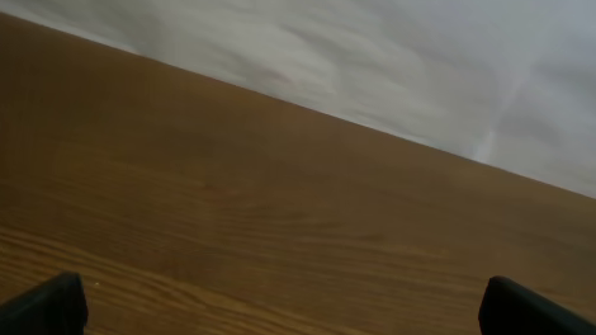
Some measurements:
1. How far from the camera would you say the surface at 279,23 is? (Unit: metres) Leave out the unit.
0.582
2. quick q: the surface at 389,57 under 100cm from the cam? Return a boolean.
True
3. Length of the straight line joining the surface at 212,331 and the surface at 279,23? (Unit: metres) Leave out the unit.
0.440
